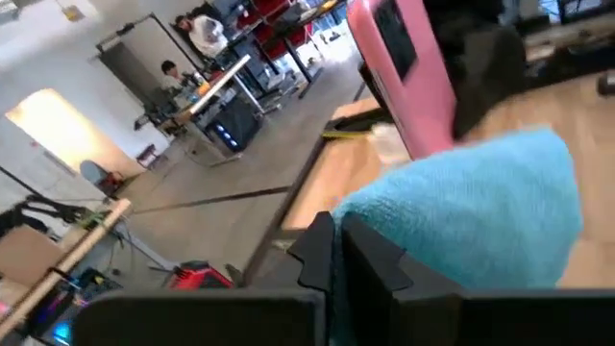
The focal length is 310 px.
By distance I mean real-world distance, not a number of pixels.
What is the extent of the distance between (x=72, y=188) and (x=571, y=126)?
5430 mm

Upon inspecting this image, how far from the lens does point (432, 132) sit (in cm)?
18.0

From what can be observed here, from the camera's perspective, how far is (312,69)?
458.8 centimetres

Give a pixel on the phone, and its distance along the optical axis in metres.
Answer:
[404,71], 0.159 metres

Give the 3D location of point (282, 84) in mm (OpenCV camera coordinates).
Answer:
(-408, -1348, 4584)

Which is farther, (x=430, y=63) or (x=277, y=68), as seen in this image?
(x=277, y=68)

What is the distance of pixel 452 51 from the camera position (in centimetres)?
24.5

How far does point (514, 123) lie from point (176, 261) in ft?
9.053

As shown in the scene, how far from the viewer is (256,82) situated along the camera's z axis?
4499 millimetres

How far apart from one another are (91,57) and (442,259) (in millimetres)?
5584

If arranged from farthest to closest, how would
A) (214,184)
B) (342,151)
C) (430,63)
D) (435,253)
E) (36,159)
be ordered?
(36,159) → (214,184) → (342,151) → (430,63) → (435,253)

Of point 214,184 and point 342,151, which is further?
point 214,184

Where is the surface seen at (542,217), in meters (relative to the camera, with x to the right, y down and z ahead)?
(0.088, 0.016, 0.116)

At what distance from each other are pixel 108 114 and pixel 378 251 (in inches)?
215.85

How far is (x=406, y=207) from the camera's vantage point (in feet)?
0.345

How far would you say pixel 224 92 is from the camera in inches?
156.64

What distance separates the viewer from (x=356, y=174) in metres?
0.685

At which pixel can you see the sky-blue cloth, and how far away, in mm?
[480, 216], 110 mm

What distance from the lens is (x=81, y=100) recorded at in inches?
172.92
